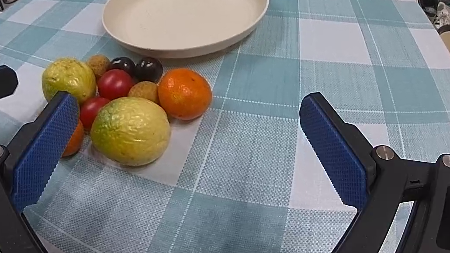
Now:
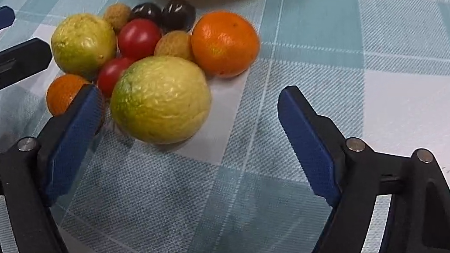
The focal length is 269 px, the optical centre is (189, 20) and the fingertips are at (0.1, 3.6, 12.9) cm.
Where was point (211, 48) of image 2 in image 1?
[173, 95]
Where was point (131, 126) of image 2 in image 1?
[107, 147]
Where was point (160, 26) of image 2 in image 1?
[132, 77]
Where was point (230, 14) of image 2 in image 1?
[190, 71]
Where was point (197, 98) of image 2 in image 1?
[160, 129]
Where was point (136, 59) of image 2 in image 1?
[113, 98]
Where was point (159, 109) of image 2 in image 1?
[131, 134]
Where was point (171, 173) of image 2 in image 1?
[135, 191]
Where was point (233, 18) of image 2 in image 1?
[192, 74]
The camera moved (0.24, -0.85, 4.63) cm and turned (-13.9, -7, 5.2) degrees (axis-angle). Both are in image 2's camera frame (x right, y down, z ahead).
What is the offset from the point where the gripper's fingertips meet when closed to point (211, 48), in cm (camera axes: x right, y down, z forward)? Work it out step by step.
In image 1: (173, 95)
Lens distortion: too large to triangulate
Depth by eye ≈ 14.9 cm
Right of the camera = (x - centre x) * depth / focal length = (211 - 189) * 14.9 / 269 = 1.2 cm
Down from the camera = (y - centre y) * depth / focal length = (48 - 20) * 14.9 / 269 = 1.6 cm
Offset = (right, down, depth) - fingertips = (1.2, 1.6, 14.9) - (0.1, 3.6, 12.9) = (1.1, -2.0, 2.0) cm
Would closing now pinch that exact spot? no
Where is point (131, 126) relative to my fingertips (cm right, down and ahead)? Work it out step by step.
In image 1: (107, 147)
Lens distortion: too large to triangulate
Depth by eye ≈ 12.2 cm
Right of the camera ≈ -2.8 cm
Down from the camera ≈ 5.2 cm
Offset = (right, down, depth) - fingertips = (-2.8, 5.2, 12.2) - (0.1, 3.6, 12.9) = (-2.9, 1.6, -0.7) cm
Would closing now pinch that exact spot? maybe
